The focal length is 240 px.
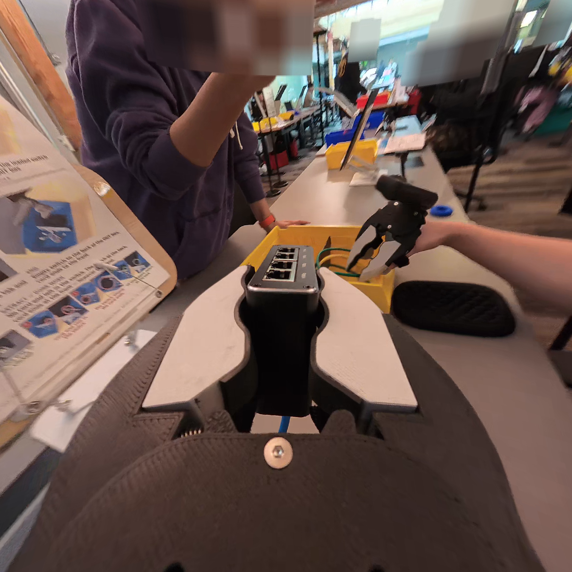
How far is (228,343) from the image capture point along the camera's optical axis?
0.08 m

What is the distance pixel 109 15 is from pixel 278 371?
0.55 metres

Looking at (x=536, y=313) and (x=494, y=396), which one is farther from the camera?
(x=536, y=313)

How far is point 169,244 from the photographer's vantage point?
577 millimetres

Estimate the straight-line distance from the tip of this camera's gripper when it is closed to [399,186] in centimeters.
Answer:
27.5

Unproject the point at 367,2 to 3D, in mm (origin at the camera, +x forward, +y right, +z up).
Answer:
(4556, 1547, 5388)

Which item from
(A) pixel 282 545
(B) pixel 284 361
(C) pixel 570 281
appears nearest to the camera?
(A) pixel 282 545

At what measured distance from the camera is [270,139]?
166.72 inches

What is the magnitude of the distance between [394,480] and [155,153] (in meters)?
0.49

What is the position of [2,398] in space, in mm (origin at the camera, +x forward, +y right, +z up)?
(246, -291, -115)

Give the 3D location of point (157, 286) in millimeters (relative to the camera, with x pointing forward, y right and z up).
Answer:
(400, -215, 0)

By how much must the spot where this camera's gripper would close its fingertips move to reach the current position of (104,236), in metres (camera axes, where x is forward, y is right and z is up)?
(0.215, -0.271, 0.064)

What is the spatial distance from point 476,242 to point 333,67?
20.607 feet

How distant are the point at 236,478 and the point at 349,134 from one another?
208.8 cm

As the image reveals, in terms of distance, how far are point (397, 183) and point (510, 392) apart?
1.052 feet

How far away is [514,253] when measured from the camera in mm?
382

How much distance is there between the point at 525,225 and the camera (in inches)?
72.26

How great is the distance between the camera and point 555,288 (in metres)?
0.36

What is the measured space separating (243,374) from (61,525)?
43 millimetres

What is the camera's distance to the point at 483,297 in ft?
1.42

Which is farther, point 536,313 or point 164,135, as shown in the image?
point 536,313

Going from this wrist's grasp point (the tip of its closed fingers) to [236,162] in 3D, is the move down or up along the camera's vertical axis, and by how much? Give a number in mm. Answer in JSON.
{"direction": "up", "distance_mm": 343}

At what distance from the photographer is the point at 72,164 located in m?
0.34

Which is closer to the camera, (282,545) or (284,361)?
(282,545)

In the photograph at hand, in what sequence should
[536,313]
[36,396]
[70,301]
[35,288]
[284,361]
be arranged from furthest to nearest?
[536,313] > [70,301] > [35,288] > [36,396] > [284,361]

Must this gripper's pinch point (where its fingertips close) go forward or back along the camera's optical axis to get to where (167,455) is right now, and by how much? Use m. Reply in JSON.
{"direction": "back", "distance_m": 0.094}

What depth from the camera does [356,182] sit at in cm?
120.4
